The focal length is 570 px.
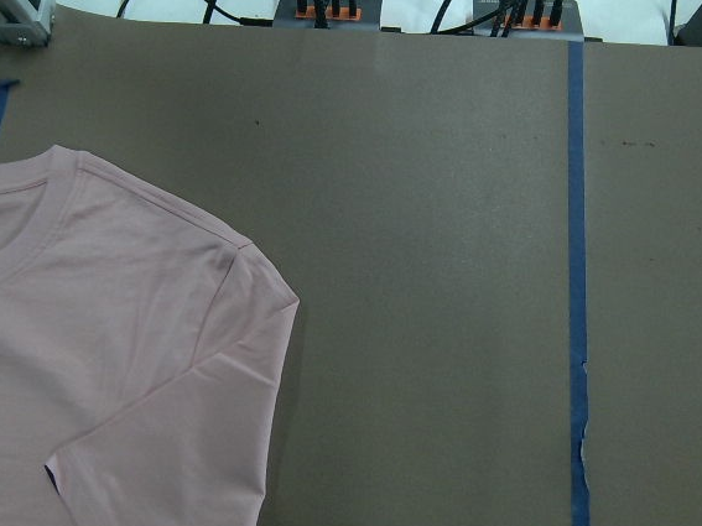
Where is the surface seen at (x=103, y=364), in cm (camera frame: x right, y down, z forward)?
(-15.1, 6.2, 35.0)

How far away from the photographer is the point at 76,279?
14.43 inches

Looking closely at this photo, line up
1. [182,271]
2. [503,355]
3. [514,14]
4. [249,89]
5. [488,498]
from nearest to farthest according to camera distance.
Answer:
[488,498] → [503,355] → [182,271] → [249,89] → [514,14]

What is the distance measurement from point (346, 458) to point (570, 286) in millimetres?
170

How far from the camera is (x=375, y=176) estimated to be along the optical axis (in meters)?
0.38

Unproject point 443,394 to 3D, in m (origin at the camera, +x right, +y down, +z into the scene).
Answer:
(0.055, 0.077, 0.337)

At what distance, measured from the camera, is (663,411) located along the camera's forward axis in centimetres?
32.9

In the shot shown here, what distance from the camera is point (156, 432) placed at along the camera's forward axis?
337 mm

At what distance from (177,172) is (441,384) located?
0.22 meters

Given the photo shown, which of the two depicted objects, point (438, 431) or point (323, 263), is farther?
point (323, 263)

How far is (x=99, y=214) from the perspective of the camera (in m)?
0.38

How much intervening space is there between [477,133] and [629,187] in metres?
0.10

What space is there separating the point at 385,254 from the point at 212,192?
12.2cm

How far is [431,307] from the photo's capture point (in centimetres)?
35.2

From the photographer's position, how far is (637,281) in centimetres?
35.1

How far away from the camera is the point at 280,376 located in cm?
34.3

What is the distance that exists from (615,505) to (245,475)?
0.679ft

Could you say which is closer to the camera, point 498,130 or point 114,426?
point 114,426

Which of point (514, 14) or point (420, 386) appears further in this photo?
point (514, 14)

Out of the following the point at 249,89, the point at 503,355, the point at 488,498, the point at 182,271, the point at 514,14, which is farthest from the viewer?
the point at 514,14

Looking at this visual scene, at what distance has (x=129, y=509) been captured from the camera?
0.33 m

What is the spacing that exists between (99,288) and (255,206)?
0.11 metres

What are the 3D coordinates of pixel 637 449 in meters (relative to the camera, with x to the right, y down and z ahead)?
(0.162, 0.106, 0.324)
